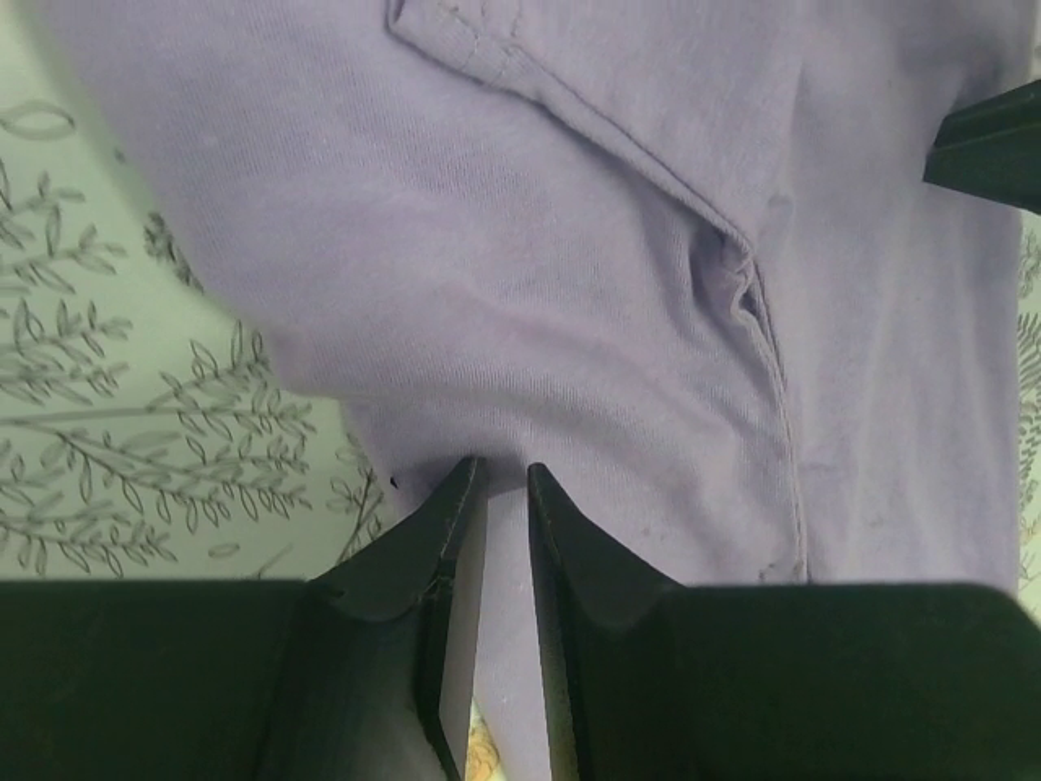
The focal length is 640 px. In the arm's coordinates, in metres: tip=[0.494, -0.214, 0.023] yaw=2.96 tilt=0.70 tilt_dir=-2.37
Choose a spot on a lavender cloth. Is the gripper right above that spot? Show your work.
Lavender cloth: pixel (630, 244)
Going straight down, the gripper lands at: (501, 473)
Error right in the picture: about 0.030 m
Error up in the picture: about 0.051 m
Picture right, in the arm's axes = (cos(yaw), sin(yaw)) = (cos(2.96), sin(2.96)) = (-0.984, 0.181)
Picture up, in the arm's axes = (-sin(yaw), cos(yaw)) = (-0.181, -0.984)
Move = error right * picture right + error up * picture up = 0.030 * (-0.984, 0.181) + 0.051 * (-0.181, -0.984) = (-0.039, -0.045) m
Target = tip + move = (0.494, -0.214) + (-0.039, -0.045) = (0.455, -0.259) m
Distance to move = sqrt((-0.039)^2 + (-0.045)^2) = 0.060 m
Lined up (within 0.02 m)? 0.060 >= 0.02, so no
